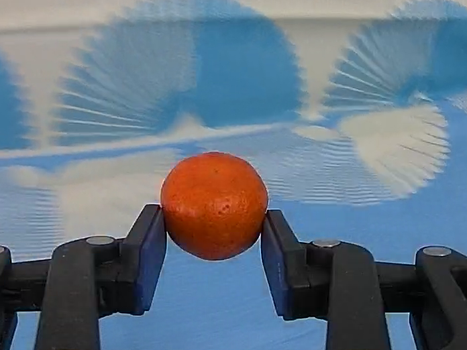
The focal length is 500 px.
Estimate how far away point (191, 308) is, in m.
0.339
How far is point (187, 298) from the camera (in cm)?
34.8
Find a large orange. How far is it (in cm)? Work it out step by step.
Position in the image: (213, 196)
Endpoints: (204, 153), (227, 257)
Apparent span = sqrt((227 - 204)**2 + (257 - 153)**2) = 107 px
Actual span ~ 2.9 cm
Depth = focal length * actual span / apparent span = 500 * 2.9 / 107 = 13.6 cm
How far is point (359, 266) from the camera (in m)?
0.089
